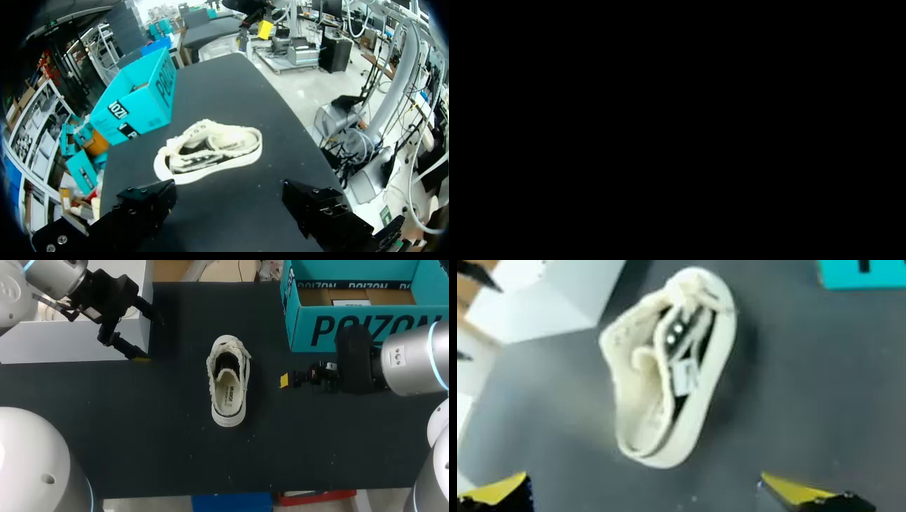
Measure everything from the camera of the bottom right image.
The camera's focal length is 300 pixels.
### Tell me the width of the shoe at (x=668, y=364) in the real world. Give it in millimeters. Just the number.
137

